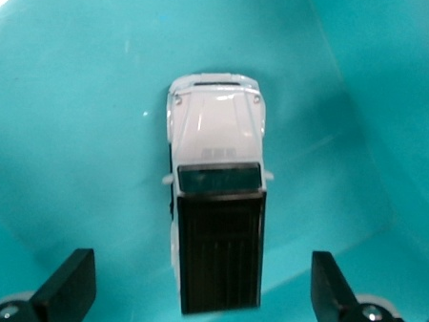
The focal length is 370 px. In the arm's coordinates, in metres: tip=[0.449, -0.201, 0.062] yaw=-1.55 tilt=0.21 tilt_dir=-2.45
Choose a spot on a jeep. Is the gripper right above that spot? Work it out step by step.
Jeep: pixel (214, 153)
Spot straight below the gripper: (204, 242)
Gap right in the image ≈ 0.008 m
Gap up in the image ≈ 0.039 m
Image right, in the arm's axes = (cos(yaw), sin(yaw)) = (cos(-1.55), sin(-1.55)) = (0.021, -1.000)
Image up, in the arm's axes = (-sin(yaw), cos(yaw)) = (1.000, 0.021)
Move = gap right × image right + gap up × image up = 0.008 × (0.021, -1.000) + 0.039 × (1.000, 0.021) = (0.039, -0.007) m
New position = tip + move = (0.449, -0.201) + (0.039, -0.007) = (0.488, -0.208) m
Length of the move = √(0.039² + (-0.007)²) = 0.040 m
Lined up (within 0.02 m)? 0.040 ≥ 0.02, so no
